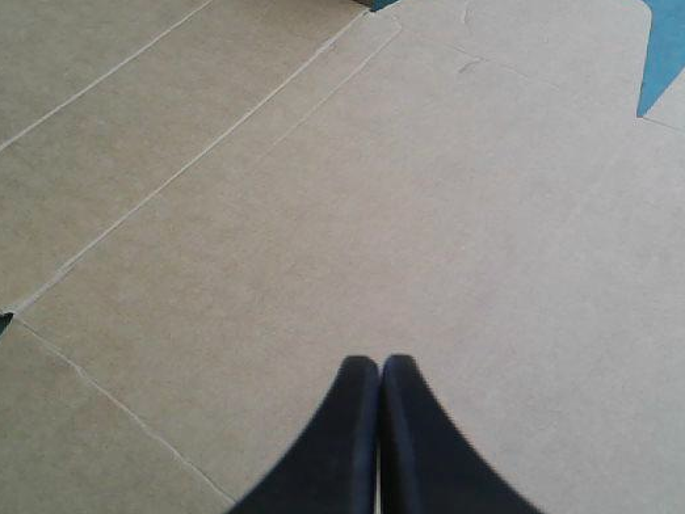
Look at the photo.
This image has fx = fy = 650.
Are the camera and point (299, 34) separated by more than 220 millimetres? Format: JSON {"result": true}
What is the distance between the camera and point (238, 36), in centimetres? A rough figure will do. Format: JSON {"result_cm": 41}
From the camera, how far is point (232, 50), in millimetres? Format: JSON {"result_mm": 403}
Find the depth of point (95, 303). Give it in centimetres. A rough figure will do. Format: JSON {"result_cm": 31}
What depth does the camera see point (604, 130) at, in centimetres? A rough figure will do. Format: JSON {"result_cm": 35}
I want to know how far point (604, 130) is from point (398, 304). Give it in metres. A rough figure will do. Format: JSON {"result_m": 0.16}
